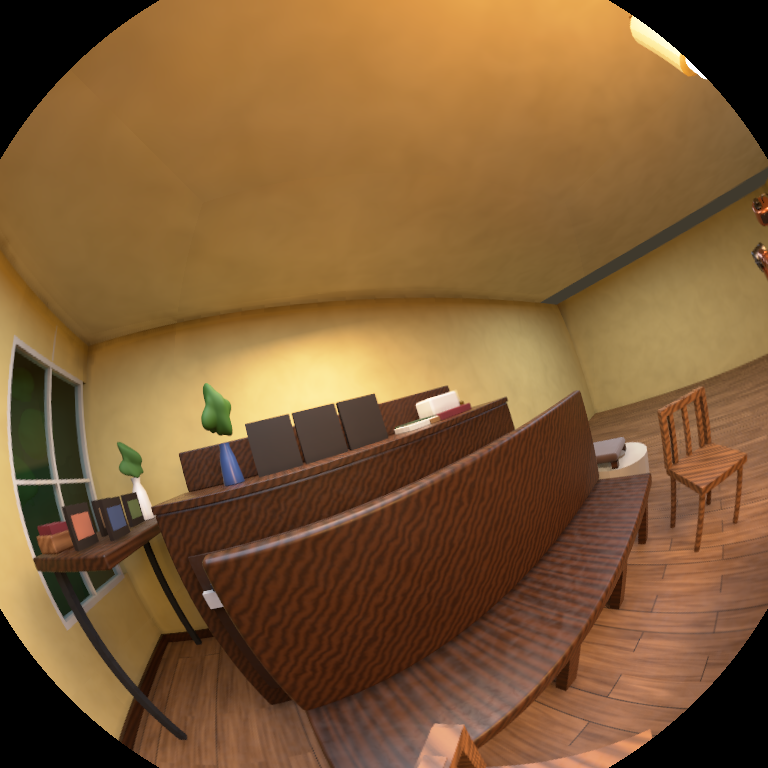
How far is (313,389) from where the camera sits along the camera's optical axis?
224.9 cm

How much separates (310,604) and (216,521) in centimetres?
63.5

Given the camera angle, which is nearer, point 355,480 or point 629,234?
point 355,480

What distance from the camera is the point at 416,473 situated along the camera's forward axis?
136.8 cm

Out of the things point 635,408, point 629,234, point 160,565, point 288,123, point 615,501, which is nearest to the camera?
point 288,123

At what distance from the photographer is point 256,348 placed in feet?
6.93

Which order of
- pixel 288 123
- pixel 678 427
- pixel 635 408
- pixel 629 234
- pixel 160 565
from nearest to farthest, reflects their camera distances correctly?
pixel 288 123
pixel 160 565
pixel 678 427
pixel 629 234
pixel 635 408

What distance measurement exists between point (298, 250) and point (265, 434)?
4.131ft

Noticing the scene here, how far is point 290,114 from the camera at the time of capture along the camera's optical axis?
68.0 centimetres

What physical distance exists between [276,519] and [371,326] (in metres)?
2.08

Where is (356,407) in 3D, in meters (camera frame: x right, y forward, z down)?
(-0.168, 1.631, 0.144)

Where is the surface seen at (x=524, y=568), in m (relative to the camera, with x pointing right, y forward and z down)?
(0.610, 0.859, 0.801)

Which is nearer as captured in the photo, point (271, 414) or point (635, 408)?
point (271, 414)

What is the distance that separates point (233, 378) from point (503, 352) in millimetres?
3394

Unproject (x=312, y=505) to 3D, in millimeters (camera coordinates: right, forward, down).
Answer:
(-322, 1095, 547)

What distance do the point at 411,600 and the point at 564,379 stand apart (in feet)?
16.69

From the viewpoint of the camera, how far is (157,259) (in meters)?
1.11

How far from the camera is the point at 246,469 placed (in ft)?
4.73

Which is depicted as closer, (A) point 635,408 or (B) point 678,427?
(B) point 678,427

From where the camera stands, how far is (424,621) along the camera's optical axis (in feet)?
2.05

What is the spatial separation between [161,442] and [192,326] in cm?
101.5

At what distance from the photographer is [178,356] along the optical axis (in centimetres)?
177.4

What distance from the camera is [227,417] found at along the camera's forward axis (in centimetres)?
121.3
